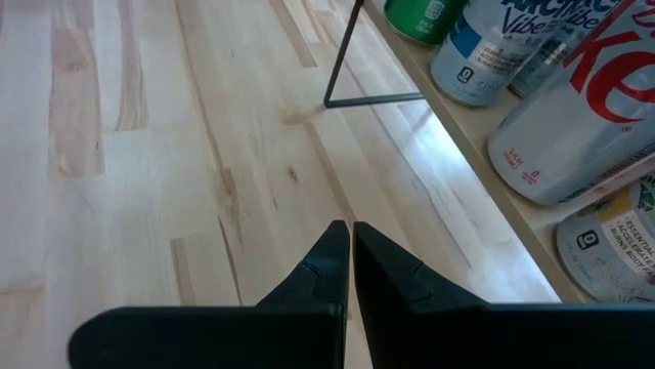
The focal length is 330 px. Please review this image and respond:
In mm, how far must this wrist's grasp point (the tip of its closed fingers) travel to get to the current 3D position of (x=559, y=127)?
134

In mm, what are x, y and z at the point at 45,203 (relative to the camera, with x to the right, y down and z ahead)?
(-236, 19, 278)

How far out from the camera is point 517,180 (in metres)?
0.201

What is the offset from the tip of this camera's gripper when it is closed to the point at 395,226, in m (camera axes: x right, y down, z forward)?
(0.063, 0.028, 0.243)

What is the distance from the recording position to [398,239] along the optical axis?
34.5 cm

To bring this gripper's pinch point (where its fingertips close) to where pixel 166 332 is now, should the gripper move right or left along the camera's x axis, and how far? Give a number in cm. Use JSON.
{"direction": "left", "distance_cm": 2.7}

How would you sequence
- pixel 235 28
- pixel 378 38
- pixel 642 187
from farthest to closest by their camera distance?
pixel 378 38 > pixel 235 28 > pixel 642 187

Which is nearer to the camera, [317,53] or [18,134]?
[18,134]

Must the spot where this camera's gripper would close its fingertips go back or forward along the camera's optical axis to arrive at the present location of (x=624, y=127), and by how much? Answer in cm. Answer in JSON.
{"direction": "forward", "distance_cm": 4.2}

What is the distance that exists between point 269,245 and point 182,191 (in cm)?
9.8

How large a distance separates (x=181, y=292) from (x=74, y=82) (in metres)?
0.262

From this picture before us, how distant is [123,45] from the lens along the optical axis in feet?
1.307

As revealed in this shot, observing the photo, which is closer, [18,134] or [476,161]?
[476,161]

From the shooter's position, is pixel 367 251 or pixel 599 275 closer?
pixel 367 251

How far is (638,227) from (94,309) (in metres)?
0.337

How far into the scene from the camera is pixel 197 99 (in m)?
0.380

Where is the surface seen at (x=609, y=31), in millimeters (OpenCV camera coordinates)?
(128, -68, 149)

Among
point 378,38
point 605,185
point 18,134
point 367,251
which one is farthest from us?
point 378,38

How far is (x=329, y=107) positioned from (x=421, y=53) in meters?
0.172

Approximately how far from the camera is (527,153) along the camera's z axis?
19.0 centimetres

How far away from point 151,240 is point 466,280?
301mm

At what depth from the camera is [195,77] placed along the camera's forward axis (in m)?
0.398

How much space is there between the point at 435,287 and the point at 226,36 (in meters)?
0.474

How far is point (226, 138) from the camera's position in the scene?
360 millimetres

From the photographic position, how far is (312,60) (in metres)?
0.471

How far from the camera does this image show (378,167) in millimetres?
391

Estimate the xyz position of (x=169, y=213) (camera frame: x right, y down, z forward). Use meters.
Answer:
(-0.141, 0.029, 0.299)
